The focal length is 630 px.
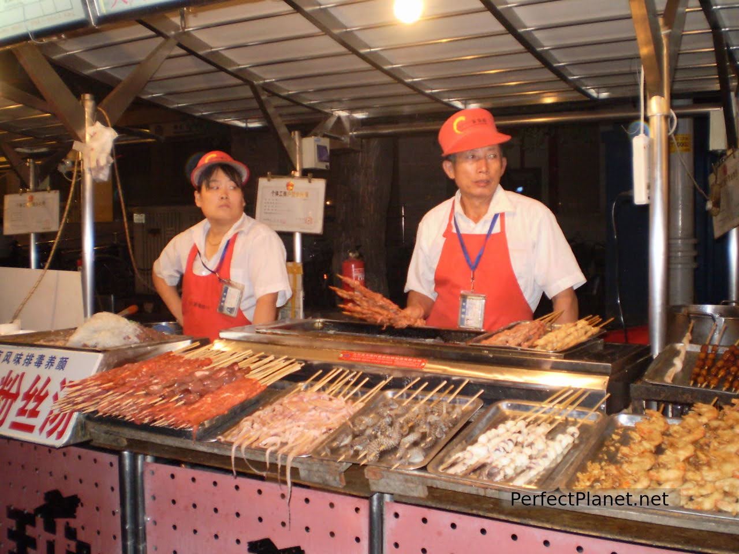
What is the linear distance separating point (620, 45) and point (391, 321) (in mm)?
2785

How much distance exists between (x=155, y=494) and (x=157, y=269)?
256cm

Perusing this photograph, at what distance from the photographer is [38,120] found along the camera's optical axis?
7.01m

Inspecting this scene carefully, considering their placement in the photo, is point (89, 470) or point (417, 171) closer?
point (89, 470)

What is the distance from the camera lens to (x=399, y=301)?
42.6ft

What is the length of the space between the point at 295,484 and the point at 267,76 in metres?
4.02

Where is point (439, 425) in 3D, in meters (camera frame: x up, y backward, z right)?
(-0.53, -2.27, 0.25)

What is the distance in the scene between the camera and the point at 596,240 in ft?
45.1

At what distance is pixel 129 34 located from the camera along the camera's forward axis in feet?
14.7

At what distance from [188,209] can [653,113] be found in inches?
442

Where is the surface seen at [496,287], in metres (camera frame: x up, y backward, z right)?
(-0.06, -3.87, 0.78)

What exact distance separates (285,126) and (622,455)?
456 centimetres

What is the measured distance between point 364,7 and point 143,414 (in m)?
2.84

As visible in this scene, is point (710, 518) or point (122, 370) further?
point (122, 370)

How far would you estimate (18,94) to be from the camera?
4.78 meters

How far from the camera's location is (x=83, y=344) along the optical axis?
3078mm

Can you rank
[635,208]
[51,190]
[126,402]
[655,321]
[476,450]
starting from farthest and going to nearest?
1. [635,208]
2. [51,190]
3. [655,321]
4. [126,402]
5. [476,450]

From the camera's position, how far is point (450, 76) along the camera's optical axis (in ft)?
17.2

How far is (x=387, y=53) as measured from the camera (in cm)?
474

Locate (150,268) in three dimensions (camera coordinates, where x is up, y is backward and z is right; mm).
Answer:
(188, -13328, -4605)

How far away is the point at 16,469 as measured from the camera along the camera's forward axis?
2916mm

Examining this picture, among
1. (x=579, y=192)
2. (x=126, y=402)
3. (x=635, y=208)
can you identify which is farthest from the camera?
(x=579, y=192)

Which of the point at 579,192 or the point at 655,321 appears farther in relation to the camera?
the point at 579,192
